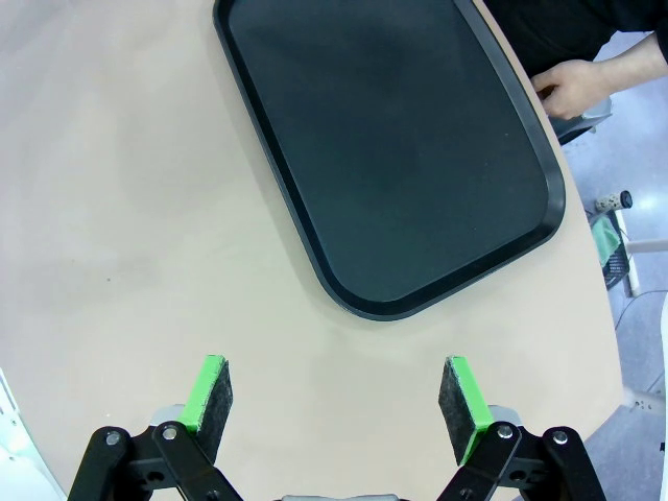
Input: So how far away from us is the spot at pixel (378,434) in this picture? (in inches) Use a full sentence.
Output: From where the picture was taken, the spot at pixel (378,434) is about 11.5 in away.
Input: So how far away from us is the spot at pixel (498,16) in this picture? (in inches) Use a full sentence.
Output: From where the picture was taken, the spot at pixel (498,16) is about 15.2 in away.
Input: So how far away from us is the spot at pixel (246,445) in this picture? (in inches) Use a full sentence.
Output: From where the picture was taken, the spot at pixel (246,445) is about 10.7 in away.
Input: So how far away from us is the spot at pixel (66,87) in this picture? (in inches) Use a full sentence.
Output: From where the picture was taken, the spot at pixel (66,87) is about 10.0 in away.
